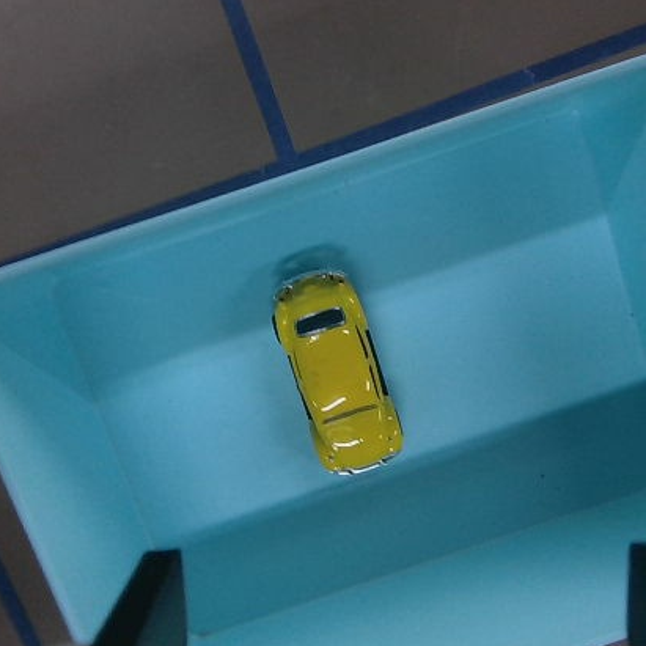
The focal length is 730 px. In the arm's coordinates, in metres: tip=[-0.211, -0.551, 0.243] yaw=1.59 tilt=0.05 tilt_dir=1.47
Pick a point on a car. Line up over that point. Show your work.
Car: pixel (321, 326)
Going straight down, the gripper lands at: (350, 372)
Offset right in the picture ~ -0.015 m
Offset up in the picture ~ 0.023 m
Picture right, in the arm's axes = (cos(yaw), sin(yaw)) = (cos(1.59), sin(1.59)) = (-0.019, 1.000)
Picture up, in the arm's axes = (-sin(yaw), cos(yaw)) = (-1.000, -0.019)
Move = offset right * picture right + offset up * picture up = -0.015 * (-0.019, 1.000) + 0.023 * (-1.000, -0.019) = (-0.023, -0.015) m
Target = tip + move = (-0.211, -0.551) + (-0.023, -0.015) = (-0.234, -0.566) m
Length of the move = sqrt((-0.023)**2 + (-0.015)**2) = 0.027 m
Lined up already (within 0.02 m)? 0.027 >= 0.02, so no
